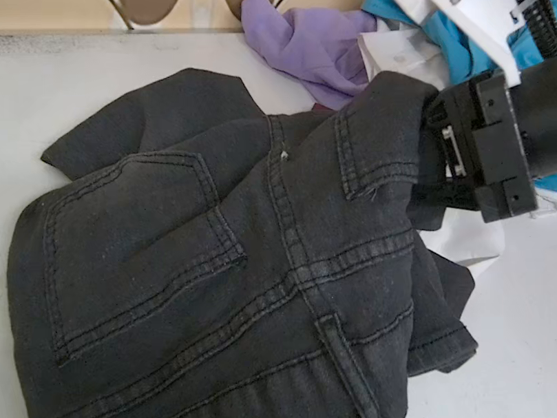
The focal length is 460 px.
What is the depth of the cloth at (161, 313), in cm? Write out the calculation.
True size ≈ 24.9 cm
Edges: (21, 387), (412, 182)
Apparent size = sqrt((412 - 21)^2 + (387 - 182)^2) = 441 px
Distance from the camera = focal length * true size / apparent size = 460 * 24.9 / 441 = 26.0 cm
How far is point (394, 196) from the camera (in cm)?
24.0
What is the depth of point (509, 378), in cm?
38.1
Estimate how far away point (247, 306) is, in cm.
24.9
